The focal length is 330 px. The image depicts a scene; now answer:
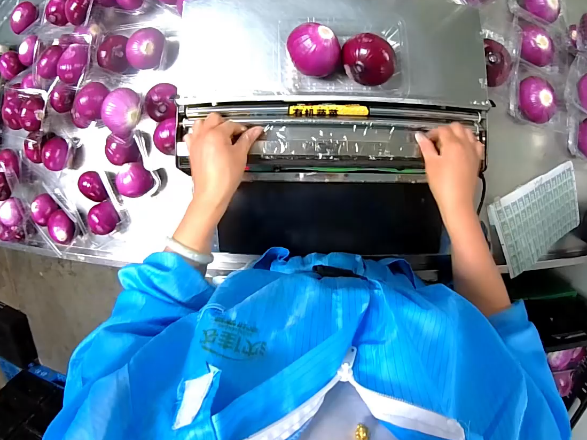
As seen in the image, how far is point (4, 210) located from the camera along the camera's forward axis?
562mm

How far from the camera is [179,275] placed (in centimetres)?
37.8

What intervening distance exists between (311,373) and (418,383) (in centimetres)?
8.0

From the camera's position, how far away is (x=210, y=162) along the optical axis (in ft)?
1.327

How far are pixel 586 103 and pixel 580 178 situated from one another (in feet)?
1.620

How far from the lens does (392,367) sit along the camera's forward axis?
8.28 inches

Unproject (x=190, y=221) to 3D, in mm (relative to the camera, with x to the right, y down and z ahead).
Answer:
(-131, 3, 406)

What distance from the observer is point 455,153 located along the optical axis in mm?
392

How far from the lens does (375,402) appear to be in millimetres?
180

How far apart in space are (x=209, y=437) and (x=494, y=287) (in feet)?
1.253

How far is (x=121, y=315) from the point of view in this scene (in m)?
0.337

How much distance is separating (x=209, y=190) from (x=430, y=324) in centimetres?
29.7

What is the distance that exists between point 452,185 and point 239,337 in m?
0.323

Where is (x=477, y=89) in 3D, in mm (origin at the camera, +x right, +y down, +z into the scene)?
(290, -197, 425)

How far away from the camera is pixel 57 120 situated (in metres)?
0.653

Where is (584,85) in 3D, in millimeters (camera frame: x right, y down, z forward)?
(654, -279, 466)

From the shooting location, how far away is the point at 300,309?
0.281 meters

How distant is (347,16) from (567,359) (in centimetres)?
87.4
